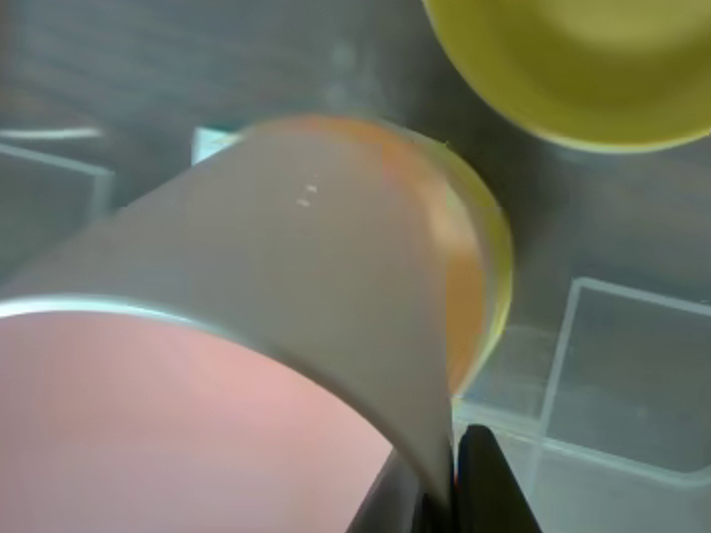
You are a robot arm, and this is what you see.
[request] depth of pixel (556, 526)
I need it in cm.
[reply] about 26.1 cm
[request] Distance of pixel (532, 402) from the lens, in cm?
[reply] about 25.7 cm
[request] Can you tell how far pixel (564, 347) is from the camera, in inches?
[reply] about 9.9 in
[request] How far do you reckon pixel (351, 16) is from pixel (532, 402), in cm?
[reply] about 17.2 cm
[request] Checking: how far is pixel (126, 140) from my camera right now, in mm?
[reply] about 294 mm
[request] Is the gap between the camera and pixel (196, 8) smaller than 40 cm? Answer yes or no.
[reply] yes
